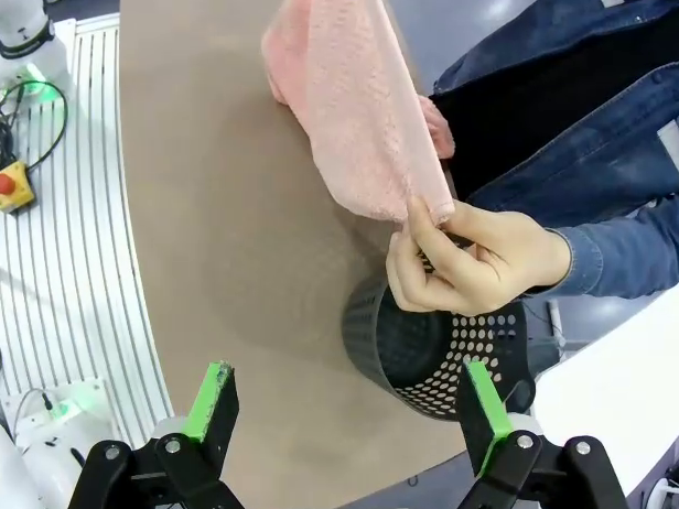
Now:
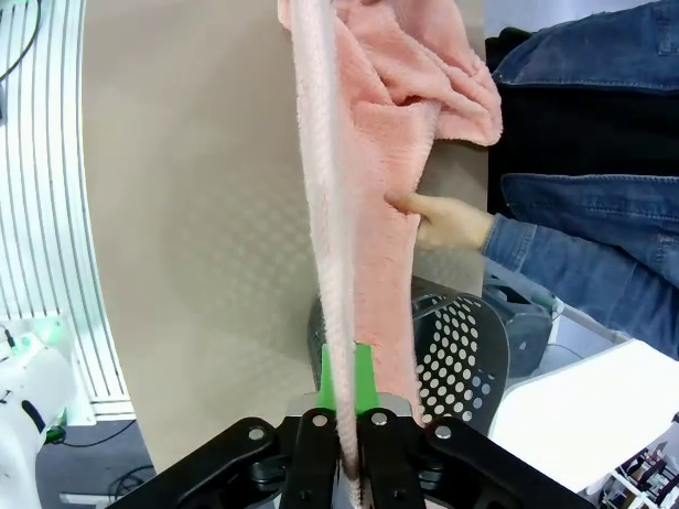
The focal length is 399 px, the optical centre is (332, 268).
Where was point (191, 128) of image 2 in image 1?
[219, 179]
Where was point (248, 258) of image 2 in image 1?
[280, 279]
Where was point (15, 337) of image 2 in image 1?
[53, 403]
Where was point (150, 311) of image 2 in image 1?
[197, 339]
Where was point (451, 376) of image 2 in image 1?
[478, 345]
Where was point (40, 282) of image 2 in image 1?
[77, 349]
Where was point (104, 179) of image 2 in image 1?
[149, 224]
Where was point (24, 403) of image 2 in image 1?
[72, 450]
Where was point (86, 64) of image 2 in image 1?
[126, 136]
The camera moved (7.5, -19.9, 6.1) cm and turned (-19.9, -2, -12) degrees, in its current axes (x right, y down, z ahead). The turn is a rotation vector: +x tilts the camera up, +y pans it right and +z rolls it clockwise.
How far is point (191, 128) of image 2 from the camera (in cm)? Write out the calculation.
In image 1: (219, 179)
Lens distortion: too large to triangulate
Estimated depth ≈ 47.4 cm
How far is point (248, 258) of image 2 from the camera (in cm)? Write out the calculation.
In image 1: (280, 279)
Lens distortion: small
Without the rotation = (280, 279) rotated by (19.9, 2, 12) degrees = (305, 127)
Parallax in y = 127 − 258 = -131 px
Pixels from centre = 127 − 268 = -141 px
Depth = (focal length × move down − pixels from centre × move ahead) / parallax = (399 × (-19.9) − (-141) × 6.1) / (-131) = (-7940.1 − (-860.1)) / (-131) = -7080 / (-131) = 54.0 cm
